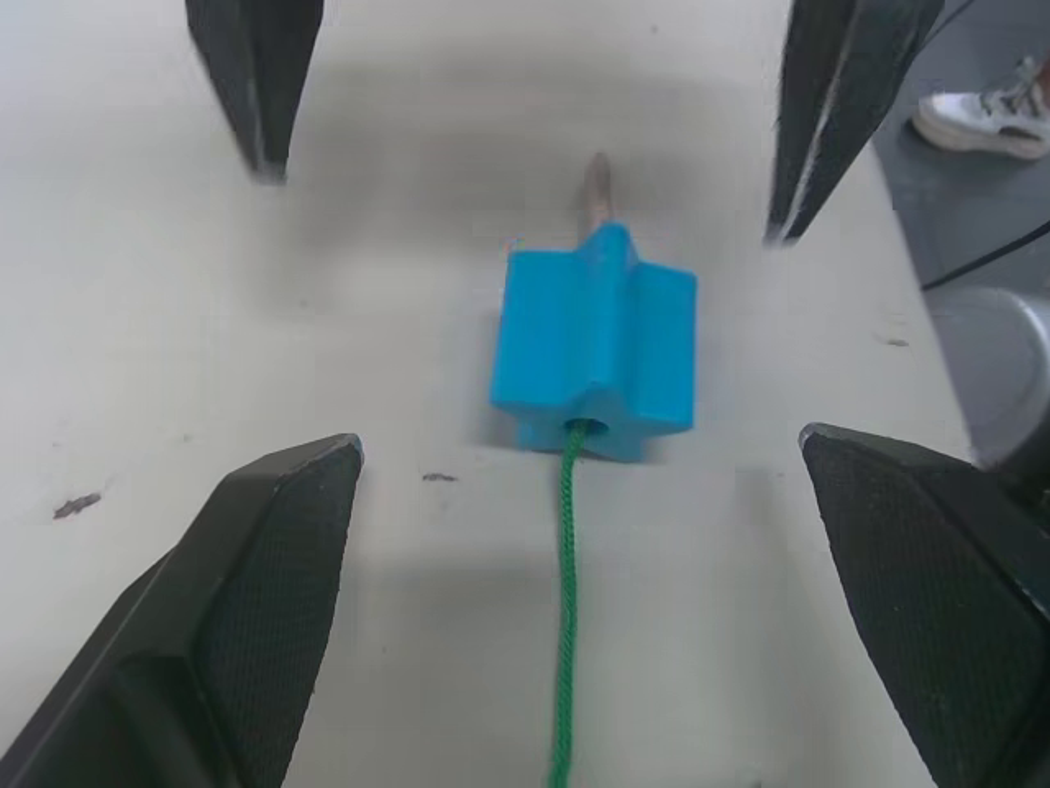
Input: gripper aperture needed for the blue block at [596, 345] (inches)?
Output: ~1 inch
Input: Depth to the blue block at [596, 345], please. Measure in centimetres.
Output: ~9 centimetres
